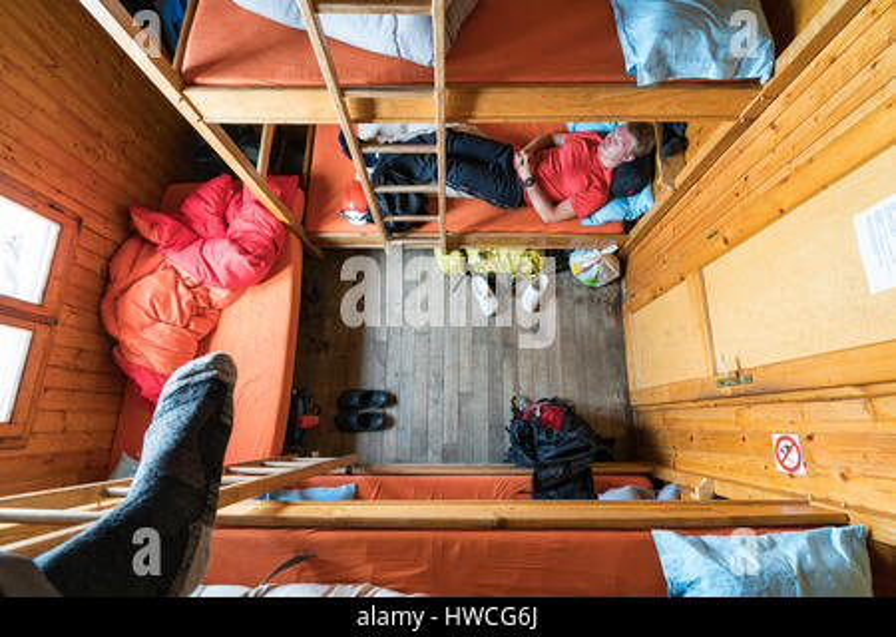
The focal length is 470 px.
<question>Based on this photo, what's the distance between the red sleeping bag near (186,277) and the black backpack near (556,450) in m? No need to be exact. Number only.</question>
<answer>1.7</answer>
<question>Based on this photo, what's the distance between the pair of black slippers near (361,411) and the spot at pixel (578,548) in m? No need to be exact. Number only.</question>
<answer>1.3</answer>
<question>Based on this photo, what's the distance between the spot at pixel (222,86) and the spot at pixel (247,223) in m? No need to be exact. Number only.</question>
<answer>0.7</answer>
